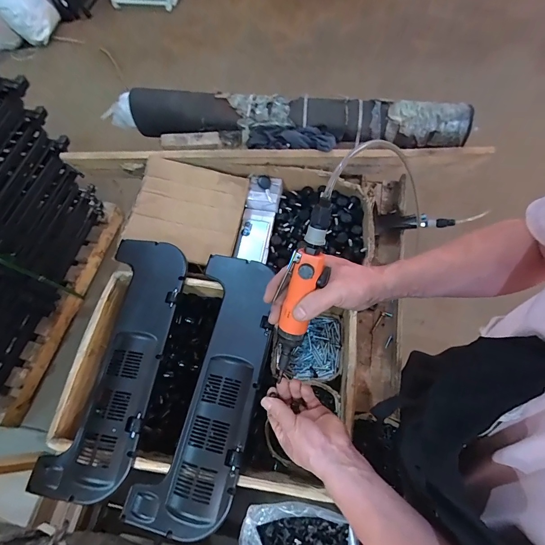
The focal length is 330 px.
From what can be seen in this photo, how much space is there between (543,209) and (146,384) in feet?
2.07

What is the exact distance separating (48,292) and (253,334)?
1198mm

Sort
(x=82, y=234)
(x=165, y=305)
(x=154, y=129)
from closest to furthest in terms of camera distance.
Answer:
(x=165, y=305) < (x=154, y=129) < (x=82, y=234)

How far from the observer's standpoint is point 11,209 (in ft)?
4.92

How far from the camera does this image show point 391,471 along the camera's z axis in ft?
2.22

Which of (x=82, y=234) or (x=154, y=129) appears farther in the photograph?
(x=82, y=234)

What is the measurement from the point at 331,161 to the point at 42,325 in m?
1.44

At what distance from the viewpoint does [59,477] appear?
1.818ft

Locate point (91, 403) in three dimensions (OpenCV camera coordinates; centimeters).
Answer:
(-32.0, 23.2, 58.9)

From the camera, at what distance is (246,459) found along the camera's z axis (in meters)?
0.66

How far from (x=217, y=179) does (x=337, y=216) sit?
323 mm

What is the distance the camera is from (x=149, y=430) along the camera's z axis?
691 millimetres

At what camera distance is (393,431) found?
2.281 ft

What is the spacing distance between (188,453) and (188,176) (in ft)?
2.08

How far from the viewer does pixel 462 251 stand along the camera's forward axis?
0.44 meters

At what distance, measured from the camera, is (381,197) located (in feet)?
3.39

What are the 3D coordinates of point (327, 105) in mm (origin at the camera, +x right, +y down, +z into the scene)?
(143, -431, 862)

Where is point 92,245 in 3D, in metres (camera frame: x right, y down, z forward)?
(-0.914, -0.136, 1.694)

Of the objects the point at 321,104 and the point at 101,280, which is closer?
the point at 321,104

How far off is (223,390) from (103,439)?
214 millimetres

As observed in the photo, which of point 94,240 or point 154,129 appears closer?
point 154,129

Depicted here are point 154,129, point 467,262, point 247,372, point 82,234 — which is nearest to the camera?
point 467,262

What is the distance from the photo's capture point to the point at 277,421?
1.688 feet
